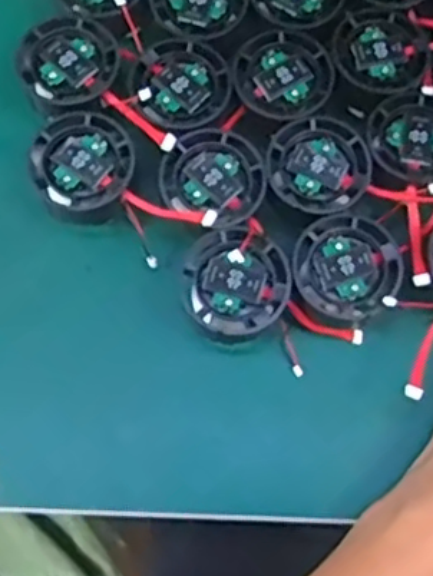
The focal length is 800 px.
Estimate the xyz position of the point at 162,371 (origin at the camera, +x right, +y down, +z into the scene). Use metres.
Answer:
(-0.028, 0.044, 0.438)

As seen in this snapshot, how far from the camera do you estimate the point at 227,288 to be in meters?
0.388

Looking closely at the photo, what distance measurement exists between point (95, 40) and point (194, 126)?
2.86 inches

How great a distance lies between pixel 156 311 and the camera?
1.424 ft

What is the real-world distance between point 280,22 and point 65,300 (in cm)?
19.1

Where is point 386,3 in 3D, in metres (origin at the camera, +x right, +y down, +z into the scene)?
(0.094, -0.159, 0.431)

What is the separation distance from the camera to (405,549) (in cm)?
34.5

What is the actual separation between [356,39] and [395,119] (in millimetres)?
52

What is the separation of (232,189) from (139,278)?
74 mm

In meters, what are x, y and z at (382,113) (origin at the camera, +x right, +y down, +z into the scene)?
(0.087, -0.092, 0.411)

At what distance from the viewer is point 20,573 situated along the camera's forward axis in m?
0.796

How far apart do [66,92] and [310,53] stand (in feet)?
0.427

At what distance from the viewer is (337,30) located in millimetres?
425

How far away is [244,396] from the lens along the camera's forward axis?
436 millimetres

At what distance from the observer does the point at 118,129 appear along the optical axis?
40.9 centimetres

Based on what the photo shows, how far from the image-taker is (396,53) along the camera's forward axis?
425 millimetres

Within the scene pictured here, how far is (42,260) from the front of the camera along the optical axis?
43.5cm
